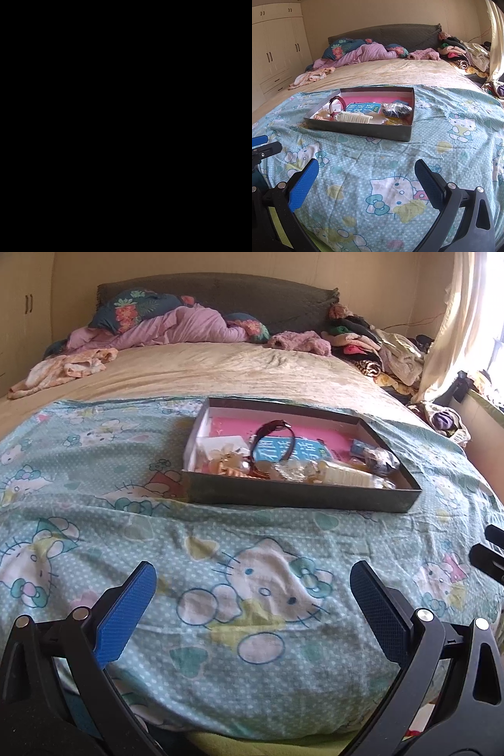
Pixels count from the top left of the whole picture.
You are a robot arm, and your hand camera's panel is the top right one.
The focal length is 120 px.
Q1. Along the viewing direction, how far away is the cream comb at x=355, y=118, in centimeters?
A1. Roughly 25.9 cm from the viewpoint.

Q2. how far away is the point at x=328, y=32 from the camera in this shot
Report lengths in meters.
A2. I'd say 1.862 m.

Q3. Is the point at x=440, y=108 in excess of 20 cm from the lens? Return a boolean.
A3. True

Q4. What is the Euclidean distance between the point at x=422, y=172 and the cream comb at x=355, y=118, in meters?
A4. It comes to 0.196 m.

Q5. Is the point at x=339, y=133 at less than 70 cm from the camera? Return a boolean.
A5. True

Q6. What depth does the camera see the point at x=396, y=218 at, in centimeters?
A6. 13.1 cm.

